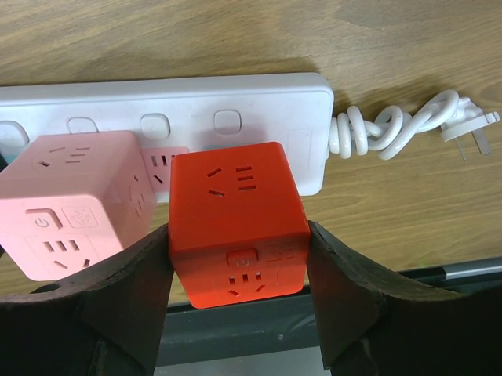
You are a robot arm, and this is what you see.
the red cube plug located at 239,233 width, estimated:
6 cm.
